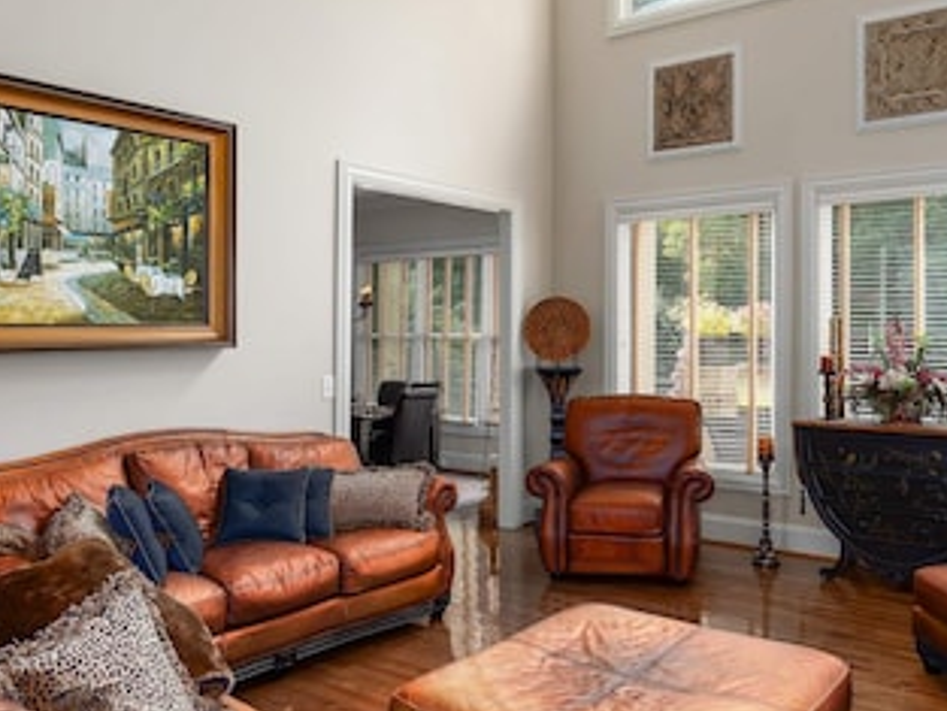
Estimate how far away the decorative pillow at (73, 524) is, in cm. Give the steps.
Edge pixels: (39, 543), (115, 543)
Physical size: about 26.4 cm
Size in the image = 115 - 39 = 76 px
Focal length: about 870 px
Depth = focal length * physical size / size in the image = 870 * 26.4 / 76 = 302.2 cm
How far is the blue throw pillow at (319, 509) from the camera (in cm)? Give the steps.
Edge pixels: (320, 467), (318, 542)
Physical size: about 33.5 cm
Size in the image = sqrt((320 - 318)^2 + (542 - 467)^2) = 75 px
Depth = focal length * physical size / size in the image = 870 * 33.5 / 75 = 388.6 cm
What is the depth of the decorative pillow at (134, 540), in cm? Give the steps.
Edge pixels: (116, 485), (154, 582)
Physical size: about 38.6 cm
Size in the image = sqrt((154 - 116)^2 + (582 - 485)^2) = 104 px
Depth = focal length * physical size / size in the image = 870 * 38.6 / 104 = 322.9 cm
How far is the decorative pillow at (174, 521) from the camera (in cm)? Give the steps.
Edge pixels: (160, 481), (192, 573)
Physical size: about 38.1 cm
Size in the image = sqrt((192 - 160)^2 + (573 - 481)^2) = 97 px
Depth = focal length * physical size / size in the image = 870 * 38.1 / 97 = 341.7 cm
